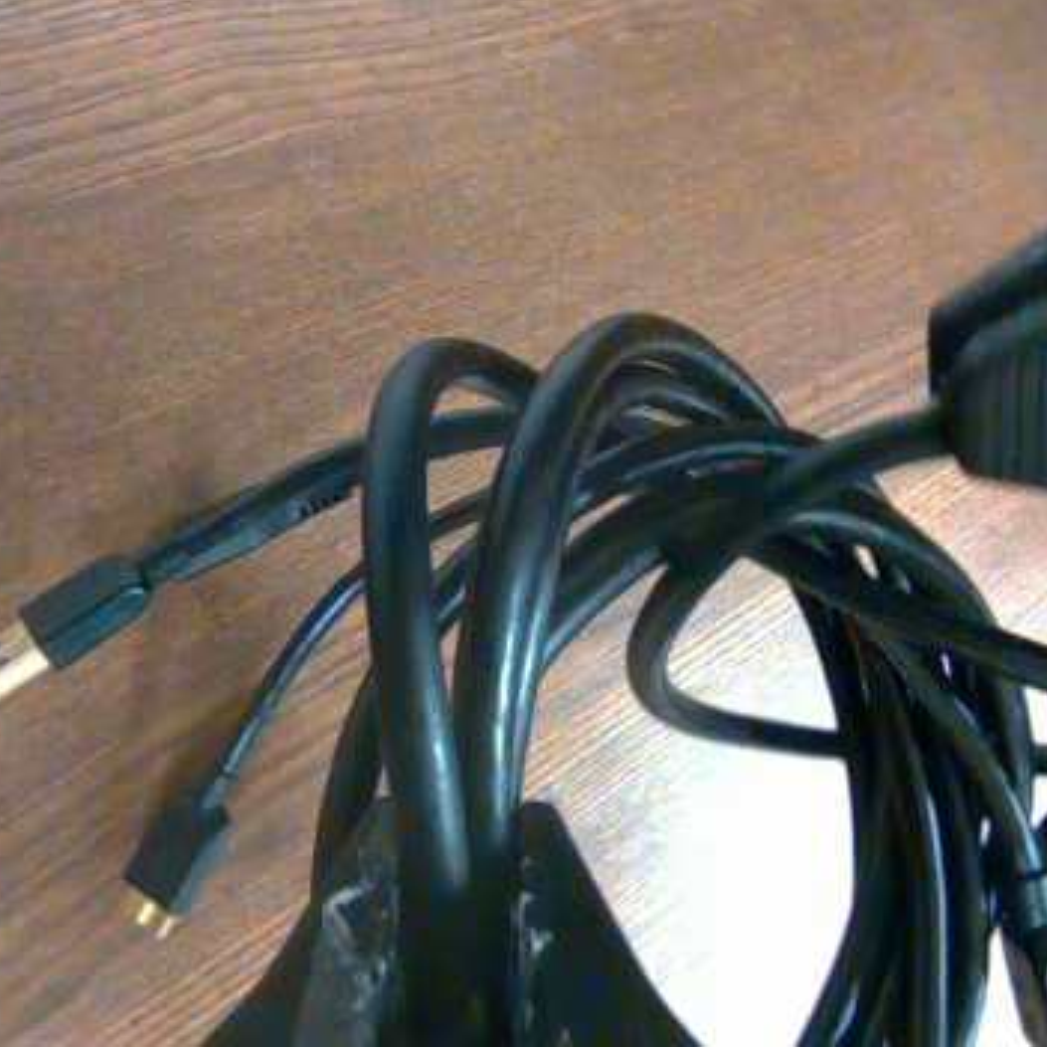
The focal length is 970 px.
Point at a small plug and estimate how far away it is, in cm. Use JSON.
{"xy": [183, 842], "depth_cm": 20.6}
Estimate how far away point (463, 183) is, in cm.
29.3
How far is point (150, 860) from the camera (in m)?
0.205
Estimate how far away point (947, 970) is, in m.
0.141
